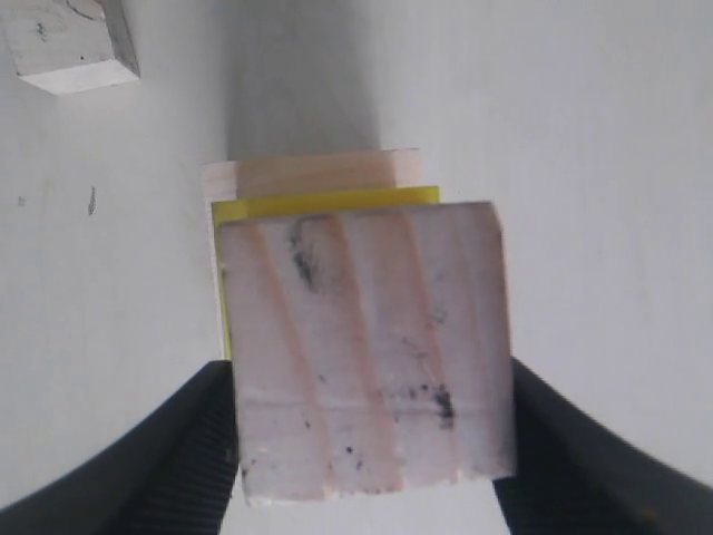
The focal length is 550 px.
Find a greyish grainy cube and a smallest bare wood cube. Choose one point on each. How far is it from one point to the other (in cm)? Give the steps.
Greyish grainy cube: at (368, 351), depth ≈ 10.2 cm
Smallest bare wood cube: at (66, 42), depth ≈ 24.1 cm
Gap across the image ≈ 16.7 cm
Depth gap = 24.1 − 10.2 = 13.9 cm
Straight-line distance = √(gap across the image² + depth gap²) = √(16.7² + 13.9²) = 21.7 cm
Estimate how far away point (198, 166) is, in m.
0.287
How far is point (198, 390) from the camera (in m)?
0.098
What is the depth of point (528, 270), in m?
0.309
